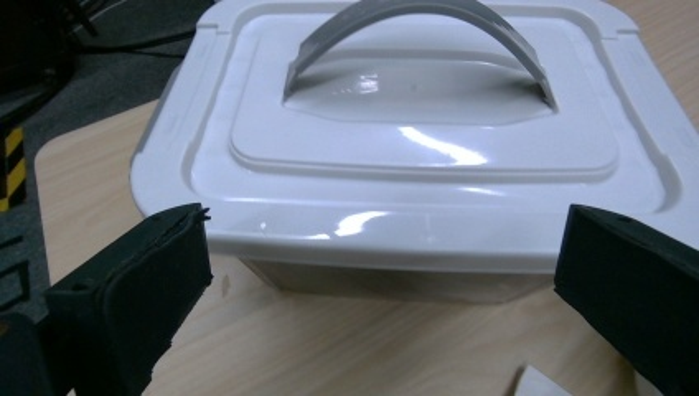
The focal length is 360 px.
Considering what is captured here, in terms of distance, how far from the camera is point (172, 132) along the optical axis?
0.553 ft

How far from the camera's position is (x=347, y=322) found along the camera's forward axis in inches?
9.62

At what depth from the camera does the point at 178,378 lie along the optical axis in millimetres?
228

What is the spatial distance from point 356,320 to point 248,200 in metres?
0.134

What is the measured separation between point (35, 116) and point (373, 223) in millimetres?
1583

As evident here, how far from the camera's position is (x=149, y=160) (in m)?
0.160

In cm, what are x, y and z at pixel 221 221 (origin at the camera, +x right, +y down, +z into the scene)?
(-5.2, 0.9, 14.5)

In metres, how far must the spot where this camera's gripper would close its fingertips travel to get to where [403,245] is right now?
0.029

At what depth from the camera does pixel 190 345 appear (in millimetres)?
239

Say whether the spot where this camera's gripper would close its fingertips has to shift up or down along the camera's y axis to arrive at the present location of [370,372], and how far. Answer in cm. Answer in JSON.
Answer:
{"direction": "down", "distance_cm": 10.4}

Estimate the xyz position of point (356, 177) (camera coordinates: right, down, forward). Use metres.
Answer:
(0.003, -0.009, 0.159)

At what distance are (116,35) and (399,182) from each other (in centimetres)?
177.6

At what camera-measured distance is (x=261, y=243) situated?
141 mm

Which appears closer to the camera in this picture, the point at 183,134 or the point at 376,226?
the point at 376,226

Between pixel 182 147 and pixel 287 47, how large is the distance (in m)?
0.089

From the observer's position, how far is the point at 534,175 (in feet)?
0.512

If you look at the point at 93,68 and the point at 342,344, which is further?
the point at 93,68

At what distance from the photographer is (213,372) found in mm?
230

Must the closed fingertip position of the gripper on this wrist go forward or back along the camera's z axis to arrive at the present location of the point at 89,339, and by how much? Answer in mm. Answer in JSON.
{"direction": "back", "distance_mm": 57}

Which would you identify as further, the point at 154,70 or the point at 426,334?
the point at 154,70

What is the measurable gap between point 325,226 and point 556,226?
9.2 cm

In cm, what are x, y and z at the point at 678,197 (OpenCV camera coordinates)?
(13.7, -0.1, 14.8)

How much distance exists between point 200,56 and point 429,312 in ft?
0.706

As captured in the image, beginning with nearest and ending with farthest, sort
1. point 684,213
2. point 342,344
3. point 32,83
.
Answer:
point 684,213
point 342,344
point 32,83

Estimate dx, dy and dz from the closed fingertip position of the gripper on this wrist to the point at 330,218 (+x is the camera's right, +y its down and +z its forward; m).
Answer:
(-0.017, 0.001, 0.032)

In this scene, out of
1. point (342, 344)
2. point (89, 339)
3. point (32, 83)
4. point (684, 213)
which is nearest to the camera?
point (89, 339)

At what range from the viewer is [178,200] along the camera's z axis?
149 mm
